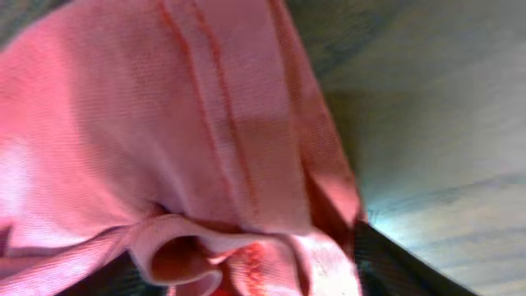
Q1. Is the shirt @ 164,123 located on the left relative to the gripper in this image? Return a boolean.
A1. True

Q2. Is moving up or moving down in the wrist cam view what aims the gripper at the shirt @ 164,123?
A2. Up.

